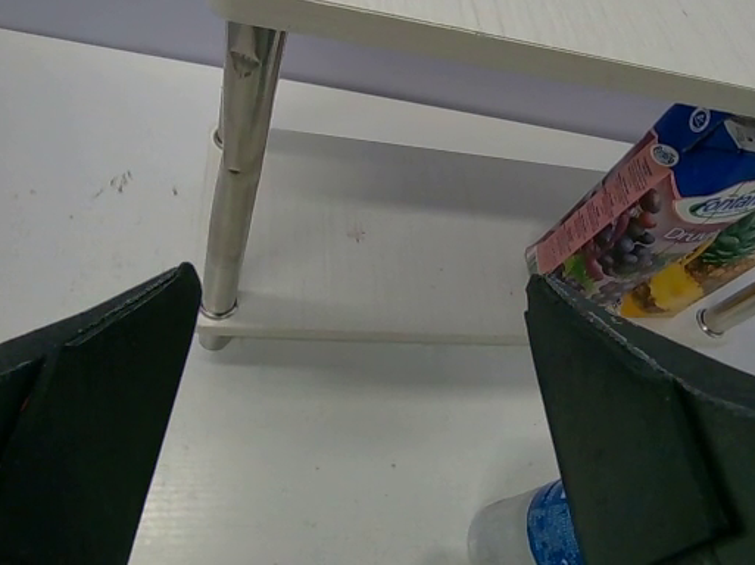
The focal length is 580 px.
| closer object to fingertips the bottle at <524, 528> vs the metal leg at <253, 49> | metal leg |
